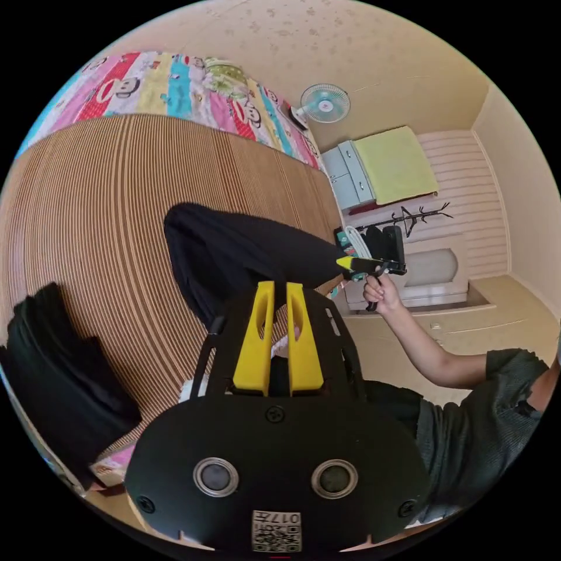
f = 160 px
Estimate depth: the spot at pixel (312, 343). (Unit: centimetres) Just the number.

7.8

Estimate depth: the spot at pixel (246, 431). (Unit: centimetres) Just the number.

4.0

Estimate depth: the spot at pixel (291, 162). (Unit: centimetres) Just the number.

69.5

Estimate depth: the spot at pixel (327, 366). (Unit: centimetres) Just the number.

6.7

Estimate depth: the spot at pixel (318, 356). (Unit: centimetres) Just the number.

7.2

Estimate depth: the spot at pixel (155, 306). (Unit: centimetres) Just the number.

25.4

